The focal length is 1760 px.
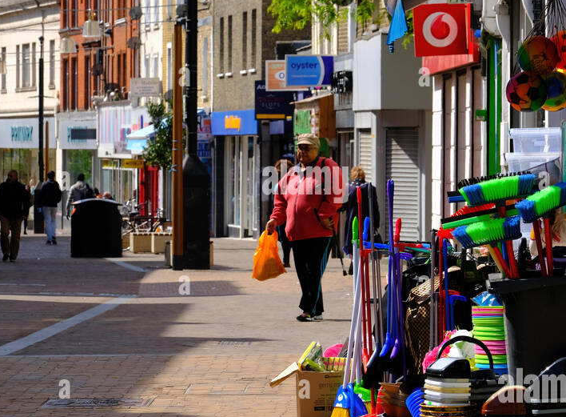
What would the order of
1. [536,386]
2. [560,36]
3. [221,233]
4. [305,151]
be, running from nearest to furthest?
[536,386]
[560,36]
[305,151]
[221,233]

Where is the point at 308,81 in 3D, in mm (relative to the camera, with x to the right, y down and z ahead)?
(656, -3209, 44516)

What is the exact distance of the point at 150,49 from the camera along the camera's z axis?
2750 inches

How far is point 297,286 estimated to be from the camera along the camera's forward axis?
1004 inches

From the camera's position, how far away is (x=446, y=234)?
879cm

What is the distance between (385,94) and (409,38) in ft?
14.1

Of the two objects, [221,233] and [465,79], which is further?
[221,233]

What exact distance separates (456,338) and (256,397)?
436 centimetres

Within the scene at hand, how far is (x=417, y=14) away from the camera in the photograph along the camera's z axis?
22808 millimetres

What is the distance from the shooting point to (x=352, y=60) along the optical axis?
4347 cm

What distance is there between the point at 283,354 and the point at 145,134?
39870mm

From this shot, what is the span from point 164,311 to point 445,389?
1296 cm

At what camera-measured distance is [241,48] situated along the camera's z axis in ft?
188

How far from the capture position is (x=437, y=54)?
74.1ft

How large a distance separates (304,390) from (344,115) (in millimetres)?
34255

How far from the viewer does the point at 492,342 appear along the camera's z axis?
8.56 metres

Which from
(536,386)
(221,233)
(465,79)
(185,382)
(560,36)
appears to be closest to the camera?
(536,386)

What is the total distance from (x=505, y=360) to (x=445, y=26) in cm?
1511

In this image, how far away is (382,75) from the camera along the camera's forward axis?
37.3 meters

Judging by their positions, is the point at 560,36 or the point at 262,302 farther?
the point at 262,302

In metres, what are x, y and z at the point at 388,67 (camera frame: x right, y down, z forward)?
(2.24, -2.98, 37.31)

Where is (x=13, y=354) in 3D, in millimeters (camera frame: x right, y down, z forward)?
(-2340, 1262, 15313)
